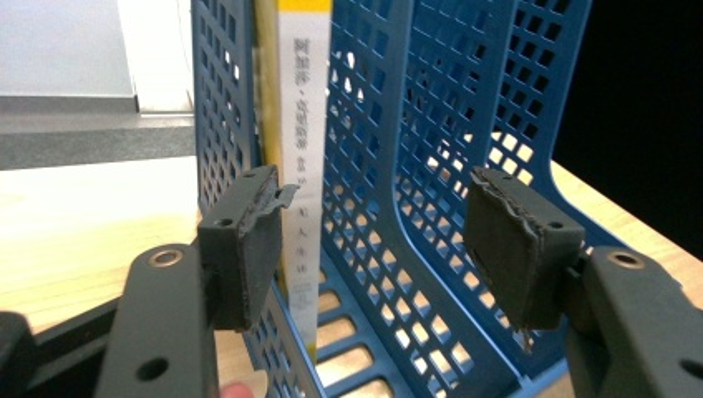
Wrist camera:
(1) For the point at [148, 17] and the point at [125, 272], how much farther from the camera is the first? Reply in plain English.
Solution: Depth-wise, the point at [148, 17] exceeds the point at [125, 272] by 108.7 centimeters.
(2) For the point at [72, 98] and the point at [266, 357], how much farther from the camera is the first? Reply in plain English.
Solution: Depth-wise, the point at [72, 98] exceeds the point at [266, 357] by 109.6 centimeters.
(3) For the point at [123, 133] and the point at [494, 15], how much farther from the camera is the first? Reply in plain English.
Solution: Depth-wise, the point at [123, 133] exceeds the point at [494, 15] by 108.2 centimeters.
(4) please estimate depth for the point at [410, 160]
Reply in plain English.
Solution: From the look of it, the point at [410, 160] is 32.7 centimeters from the camera.
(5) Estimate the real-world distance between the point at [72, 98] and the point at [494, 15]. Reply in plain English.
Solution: The straight-line distance between the point at [72, 98] and the point at [494, 15] is 155.9 centimeters.
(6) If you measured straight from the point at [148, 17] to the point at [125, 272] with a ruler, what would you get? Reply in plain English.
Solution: The vector from the point at [148, 17] to the point at [125, 272] has a length of 144.3 centimeters.
